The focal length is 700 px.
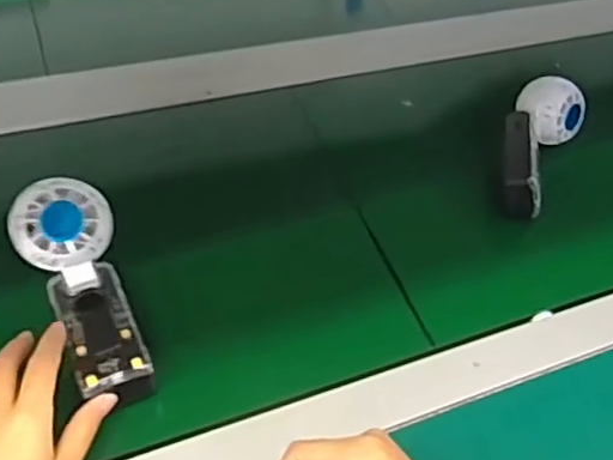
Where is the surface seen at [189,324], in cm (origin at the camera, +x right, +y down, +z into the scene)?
(-8.6, 7.0, 54.0)

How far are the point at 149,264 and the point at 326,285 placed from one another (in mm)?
149

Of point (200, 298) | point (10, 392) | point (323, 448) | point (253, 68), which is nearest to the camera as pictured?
point (323, 448)

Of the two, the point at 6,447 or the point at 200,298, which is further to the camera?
the point at 200,298

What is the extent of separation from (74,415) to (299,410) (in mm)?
140

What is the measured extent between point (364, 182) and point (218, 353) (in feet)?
0.981

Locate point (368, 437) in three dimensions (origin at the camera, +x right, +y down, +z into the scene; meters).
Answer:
(0.033, 0.109, 0.369)

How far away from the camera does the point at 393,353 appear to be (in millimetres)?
508

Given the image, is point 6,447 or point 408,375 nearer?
point 6,447

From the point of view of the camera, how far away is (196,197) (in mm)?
786

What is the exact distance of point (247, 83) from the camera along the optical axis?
721 millimetres

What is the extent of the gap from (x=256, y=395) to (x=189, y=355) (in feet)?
0.191

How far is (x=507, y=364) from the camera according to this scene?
0.477 m

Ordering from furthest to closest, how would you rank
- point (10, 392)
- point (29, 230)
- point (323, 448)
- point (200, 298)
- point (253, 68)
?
point (253, 68), point (200, 298), point (29, 230), point (10, 392), point (323, 448)

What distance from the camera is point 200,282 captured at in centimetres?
57.3

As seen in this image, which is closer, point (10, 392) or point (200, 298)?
point (10, 392)

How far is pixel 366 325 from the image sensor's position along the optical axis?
528mm

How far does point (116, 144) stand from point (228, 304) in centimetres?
28.8

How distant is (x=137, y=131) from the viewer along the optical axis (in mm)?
756

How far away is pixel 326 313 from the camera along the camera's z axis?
54.2 cm

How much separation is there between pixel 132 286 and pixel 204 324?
0.225 feet

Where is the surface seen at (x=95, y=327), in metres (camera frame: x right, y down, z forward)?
(-0.138, 0.064, 0.480)

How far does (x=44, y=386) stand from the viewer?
0.422 meters
